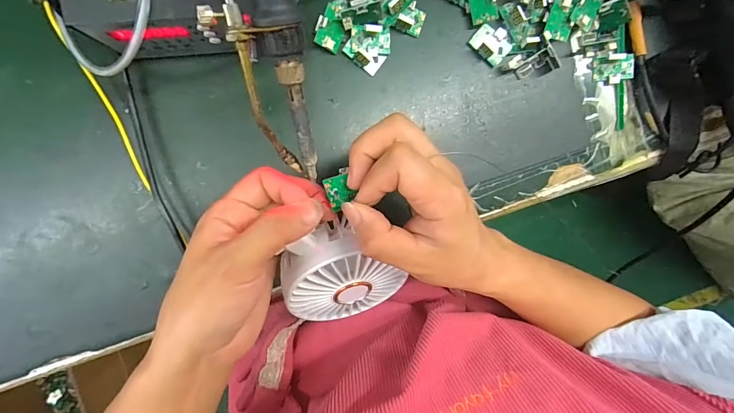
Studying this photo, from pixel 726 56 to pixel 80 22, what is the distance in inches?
17.43

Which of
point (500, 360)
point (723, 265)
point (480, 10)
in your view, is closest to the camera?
point (500, 360)

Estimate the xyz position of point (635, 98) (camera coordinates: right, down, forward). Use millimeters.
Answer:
(234, -94, 312)

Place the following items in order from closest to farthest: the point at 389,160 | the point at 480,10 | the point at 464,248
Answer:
the point at 389,160
the point at 464,248
the point at 480,10

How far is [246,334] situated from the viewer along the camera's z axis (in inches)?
9.06

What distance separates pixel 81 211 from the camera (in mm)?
304

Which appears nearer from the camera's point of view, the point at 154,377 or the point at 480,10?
the point at 154,377

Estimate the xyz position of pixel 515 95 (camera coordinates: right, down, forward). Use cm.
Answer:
(12.7, -9.4, 31.2)

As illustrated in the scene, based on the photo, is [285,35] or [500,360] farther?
[500,360]

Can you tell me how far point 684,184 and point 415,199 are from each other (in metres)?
0.844

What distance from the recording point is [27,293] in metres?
0.309

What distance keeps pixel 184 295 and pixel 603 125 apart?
34.0cm

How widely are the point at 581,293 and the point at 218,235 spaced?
251 mm

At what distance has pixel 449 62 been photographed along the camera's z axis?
0.308 metres

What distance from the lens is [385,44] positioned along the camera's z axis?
0.973 ft

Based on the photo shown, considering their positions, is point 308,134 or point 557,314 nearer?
point 308,134

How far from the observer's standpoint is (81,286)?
31.0 centimetres

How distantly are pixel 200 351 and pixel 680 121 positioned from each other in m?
0.399

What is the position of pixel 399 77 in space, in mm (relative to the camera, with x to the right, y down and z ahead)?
(28, -106, 309)

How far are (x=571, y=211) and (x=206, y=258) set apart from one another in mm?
1027

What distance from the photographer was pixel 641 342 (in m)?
0.259

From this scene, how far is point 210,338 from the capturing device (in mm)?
204

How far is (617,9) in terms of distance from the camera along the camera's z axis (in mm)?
282
